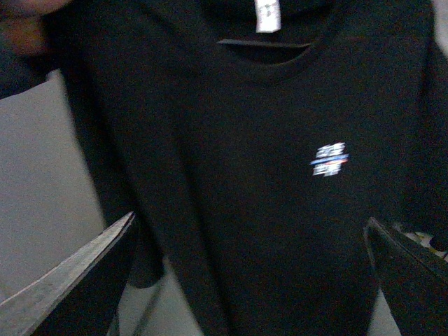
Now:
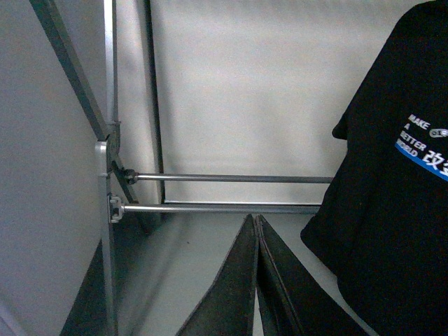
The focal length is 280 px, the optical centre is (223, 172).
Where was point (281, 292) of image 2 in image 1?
on the gripper
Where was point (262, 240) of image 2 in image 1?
on the gripper
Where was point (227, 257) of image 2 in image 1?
on the gripper
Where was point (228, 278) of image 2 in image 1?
on the gripper
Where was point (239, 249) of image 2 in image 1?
on the gripper
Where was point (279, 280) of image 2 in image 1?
on the gripper
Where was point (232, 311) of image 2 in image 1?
on the gripper
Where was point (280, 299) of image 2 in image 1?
on the gripper
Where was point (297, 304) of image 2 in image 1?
on the gripper
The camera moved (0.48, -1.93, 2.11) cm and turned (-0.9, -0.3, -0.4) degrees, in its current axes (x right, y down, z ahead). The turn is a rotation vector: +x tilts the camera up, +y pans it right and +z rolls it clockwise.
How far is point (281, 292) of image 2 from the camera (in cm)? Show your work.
Match in image 1: it moves with the camera, so can't triangulate
Estimated depth ≈ 6.8 cm
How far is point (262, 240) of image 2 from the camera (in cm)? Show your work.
Match in image 1: it moves with the camera, so can't triangulate
Estimated depth ≈ 8.3 cm
